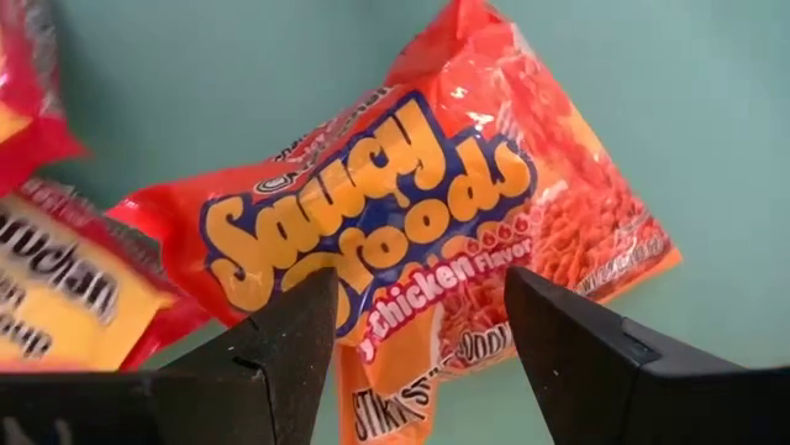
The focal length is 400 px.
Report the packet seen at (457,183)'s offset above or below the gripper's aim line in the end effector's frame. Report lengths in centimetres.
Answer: Up: 3.0 centimeters.
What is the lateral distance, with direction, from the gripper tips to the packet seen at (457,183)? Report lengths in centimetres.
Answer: Right: 0.5 centimeters.
